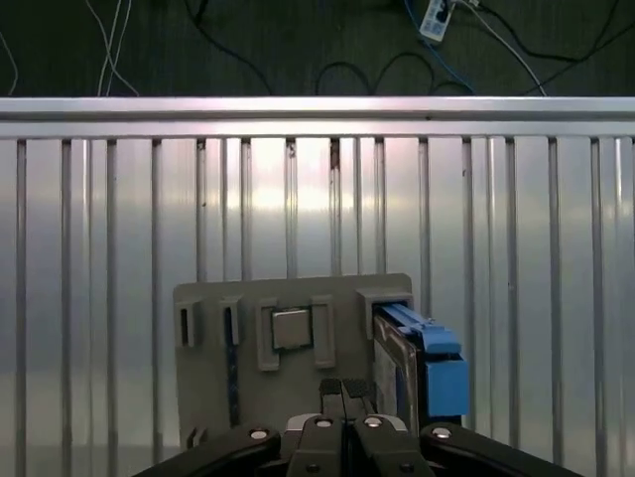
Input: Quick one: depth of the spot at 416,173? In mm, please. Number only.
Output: 355
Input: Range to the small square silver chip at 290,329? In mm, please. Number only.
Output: 331
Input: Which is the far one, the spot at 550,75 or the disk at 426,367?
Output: spot at 550,75
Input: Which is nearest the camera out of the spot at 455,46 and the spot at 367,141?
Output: spot at 367,141
